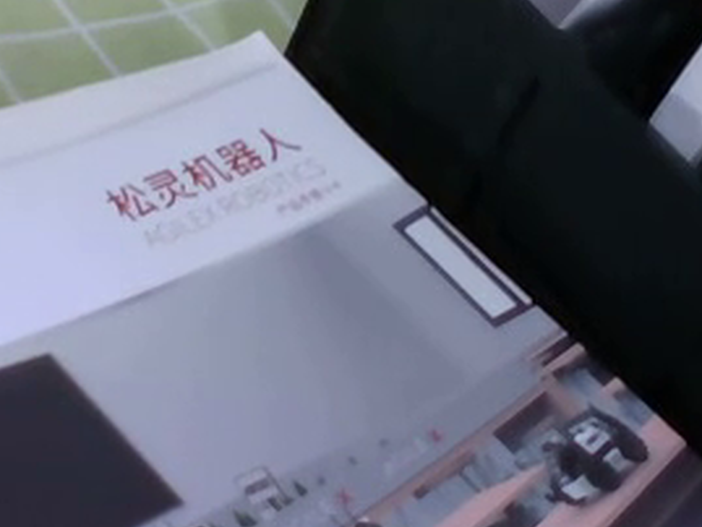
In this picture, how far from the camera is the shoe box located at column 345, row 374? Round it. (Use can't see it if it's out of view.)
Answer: can't see it
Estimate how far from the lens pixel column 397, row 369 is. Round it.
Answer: 39 centimeters
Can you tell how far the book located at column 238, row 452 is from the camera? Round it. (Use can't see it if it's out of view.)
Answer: 35 centimeters
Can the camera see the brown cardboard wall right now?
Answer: No
